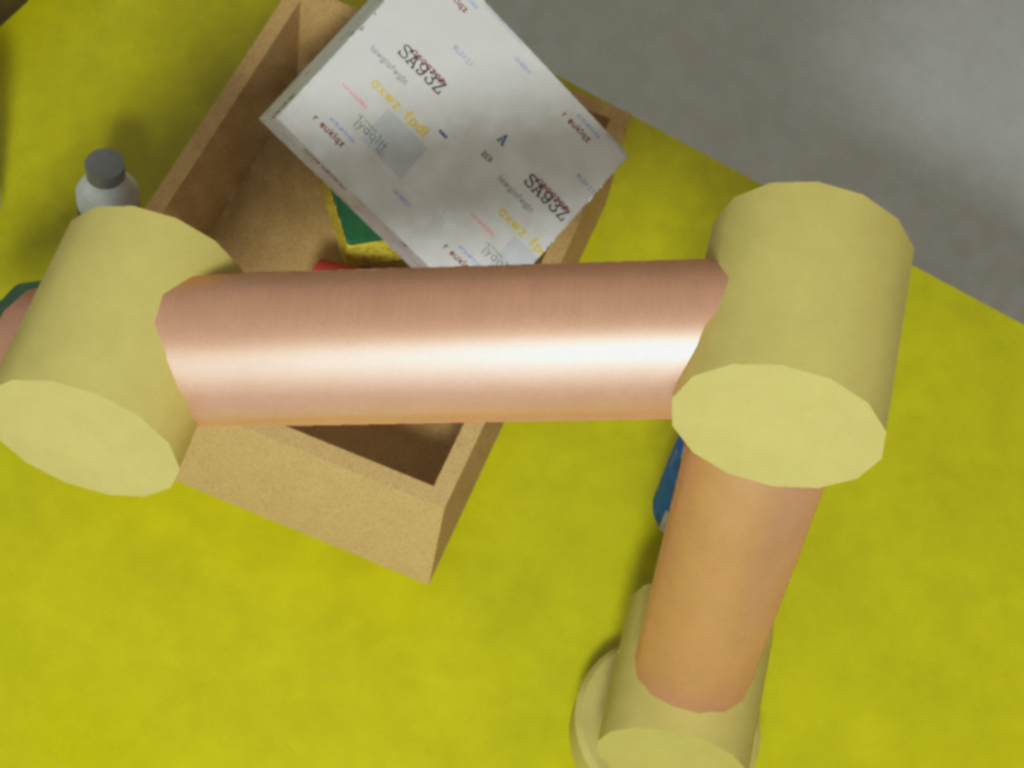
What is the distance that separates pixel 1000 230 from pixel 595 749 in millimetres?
1493

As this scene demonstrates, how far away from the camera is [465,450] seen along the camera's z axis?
1.279 meters

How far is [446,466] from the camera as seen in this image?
1270 millimetres

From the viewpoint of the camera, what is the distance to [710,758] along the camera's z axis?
3.870 feet

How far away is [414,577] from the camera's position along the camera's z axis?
1351 millimetres

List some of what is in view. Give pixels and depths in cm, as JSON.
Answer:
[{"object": "box", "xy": [445, 134], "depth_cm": 133.1}]

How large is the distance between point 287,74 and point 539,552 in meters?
0.469

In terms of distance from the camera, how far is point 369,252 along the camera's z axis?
4.858 ft

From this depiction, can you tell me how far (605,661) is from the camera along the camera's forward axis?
4.263 ft

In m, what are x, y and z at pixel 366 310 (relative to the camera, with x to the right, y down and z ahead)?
(-0.070, -0.036, 0.877)

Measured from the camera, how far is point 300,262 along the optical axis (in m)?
1.490

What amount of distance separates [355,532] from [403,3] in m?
0.386

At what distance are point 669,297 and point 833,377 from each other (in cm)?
9.1

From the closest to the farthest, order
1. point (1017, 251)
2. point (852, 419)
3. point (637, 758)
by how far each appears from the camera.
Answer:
point (852, 419) → point (637, 758) → point (1017, 251)

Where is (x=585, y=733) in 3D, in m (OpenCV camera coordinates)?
(0.051, 0.244, 1.268)

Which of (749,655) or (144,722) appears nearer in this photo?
(749,655)

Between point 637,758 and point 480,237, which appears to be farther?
point 480,237

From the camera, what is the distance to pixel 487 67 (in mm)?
1335
